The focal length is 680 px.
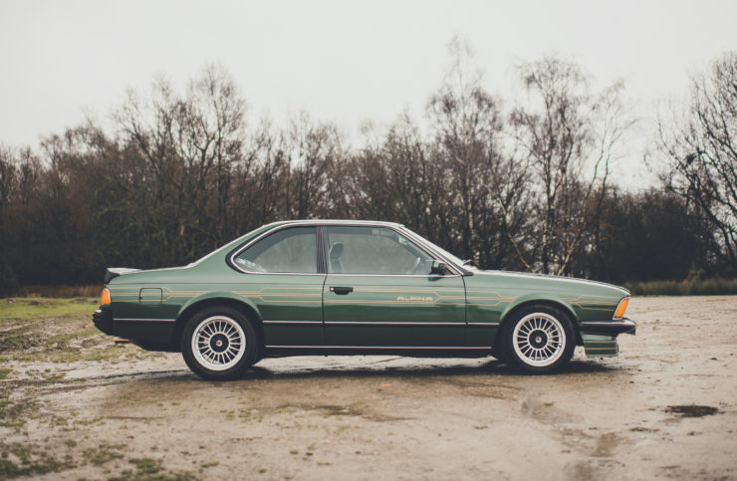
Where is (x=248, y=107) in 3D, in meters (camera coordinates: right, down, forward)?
(-7.10, -7.89, 40.31)

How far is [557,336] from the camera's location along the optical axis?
7.00m

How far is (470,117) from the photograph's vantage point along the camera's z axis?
1426 inches

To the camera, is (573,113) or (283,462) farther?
(573,113)

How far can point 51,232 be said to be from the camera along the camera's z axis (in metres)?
45.5

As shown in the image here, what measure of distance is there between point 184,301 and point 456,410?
3.03 m

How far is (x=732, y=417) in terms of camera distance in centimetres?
496

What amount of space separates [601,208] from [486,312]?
118ft

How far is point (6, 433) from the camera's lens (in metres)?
4.75

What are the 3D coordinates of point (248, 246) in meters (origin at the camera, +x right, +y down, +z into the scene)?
(-1.26, 0.06, 7.16)

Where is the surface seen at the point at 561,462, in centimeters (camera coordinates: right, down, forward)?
(112, 130, 398)

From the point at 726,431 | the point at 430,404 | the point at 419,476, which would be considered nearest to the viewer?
the point at 419,476

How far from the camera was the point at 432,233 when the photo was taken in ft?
128

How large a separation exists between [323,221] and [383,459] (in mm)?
3622

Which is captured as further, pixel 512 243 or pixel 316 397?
pixel 512 243

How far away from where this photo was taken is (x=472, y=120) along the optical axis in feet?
119

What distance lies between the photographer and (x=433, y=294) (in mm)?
6824

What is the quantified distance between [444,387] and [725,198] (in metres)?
37.6

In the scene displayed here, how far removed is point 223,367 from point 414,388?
6.47 feet

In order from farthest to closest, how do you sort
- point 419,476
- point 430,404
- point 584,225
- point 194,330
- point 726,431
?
point 584,225, point 194,330, point 430,404, point 726,431, point 419,476

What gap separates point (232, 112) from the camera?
3997 centimetres

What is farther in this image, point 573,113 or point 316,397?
point 573,113

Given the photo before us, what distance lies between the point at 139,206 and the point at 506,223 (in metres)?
20.6
